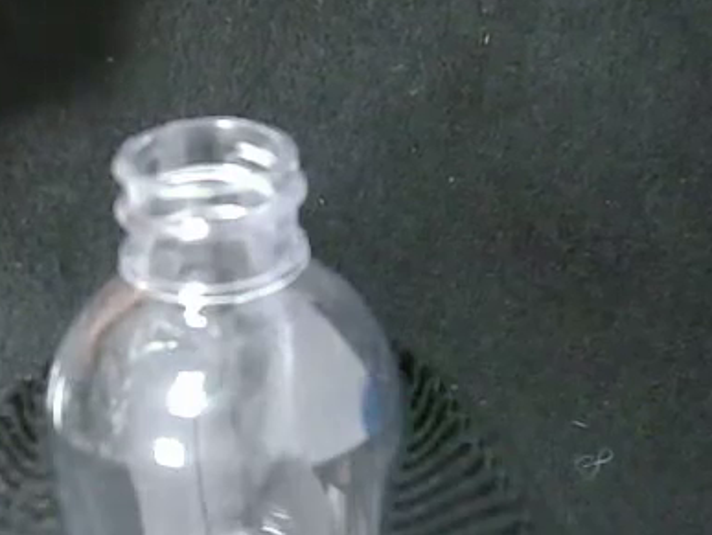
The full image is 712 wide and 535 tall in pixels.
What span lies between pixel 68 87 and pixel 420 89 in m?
0.07

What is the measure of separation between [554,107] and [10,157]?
0.378ft

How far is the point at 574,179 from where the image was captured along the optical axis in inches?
7.35

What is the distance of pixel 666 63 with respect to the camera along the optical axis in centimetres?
18.7

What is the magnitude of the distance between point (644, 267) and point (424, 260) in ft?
0.16

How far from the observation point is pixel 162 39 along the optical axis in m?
0.17

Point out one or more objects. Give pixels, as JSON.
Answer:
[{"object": "bottle", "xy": [218, 445]}]

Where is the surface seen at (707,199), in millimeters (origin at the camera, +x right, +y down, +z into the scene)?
(76, -15, 192)

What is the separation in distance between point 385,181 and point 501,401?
0.182 ft

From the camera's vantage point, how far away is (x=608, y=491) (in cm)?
19.6

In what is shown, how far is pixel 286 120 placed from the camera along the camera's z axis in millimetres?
174

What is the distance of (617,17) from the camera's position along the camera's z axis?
0.18 m

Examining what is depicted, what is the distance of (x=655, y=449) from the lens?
197mm

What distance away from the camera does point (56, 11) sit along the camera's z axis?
0.16 m

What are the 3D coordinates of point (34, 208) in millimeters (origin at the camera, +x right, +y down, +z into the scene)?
(-66, -12, 166)
